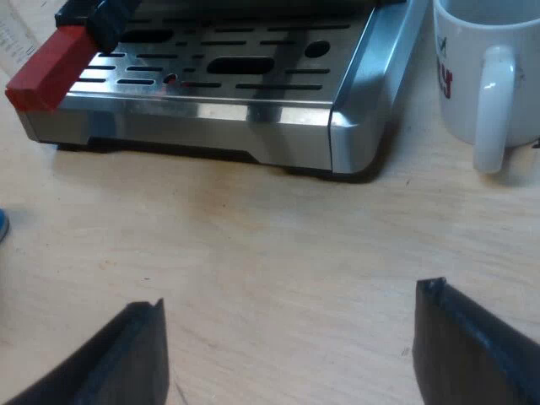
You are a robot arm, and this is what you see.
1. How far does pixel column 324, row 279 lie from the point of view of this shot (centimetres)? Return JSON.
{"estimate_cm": 32.2}
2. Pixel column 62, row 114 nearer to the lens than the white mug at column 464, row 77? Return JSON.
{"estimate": false}
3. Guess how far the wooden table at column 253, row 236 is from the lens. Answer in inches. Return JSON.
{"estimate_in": 14.1}
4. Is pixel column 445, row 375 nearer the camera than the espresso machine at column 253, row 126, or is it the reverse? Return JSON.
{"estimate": "pixel column 445, row 375"}
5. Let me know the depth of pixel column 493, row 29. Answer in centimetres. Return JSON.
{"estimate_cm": 27.6}
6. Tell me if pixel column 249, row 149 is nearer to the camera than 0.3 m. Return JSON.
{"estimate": false}
